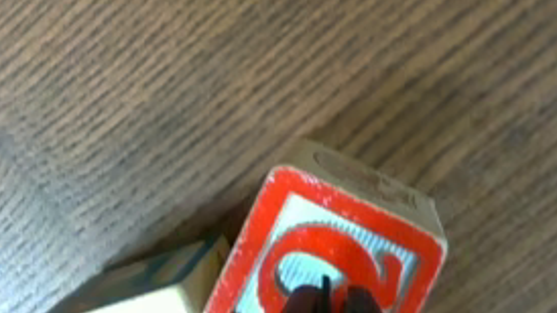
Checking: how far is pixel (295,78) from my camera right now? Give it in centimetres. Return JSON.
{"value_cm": 13.0}
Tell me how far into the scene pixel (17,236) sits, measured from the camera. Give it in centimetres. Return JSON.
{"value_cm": 14.4}
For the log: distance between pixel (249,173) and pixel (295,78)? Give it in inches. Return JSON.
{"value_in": 0.8}
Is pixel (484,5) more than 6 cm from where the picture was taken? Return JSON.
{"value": true}
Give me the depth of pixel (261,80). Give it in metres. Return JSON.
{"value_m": 0.131}
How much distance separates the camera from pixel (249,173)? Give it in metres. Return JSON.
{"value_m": 0.135}
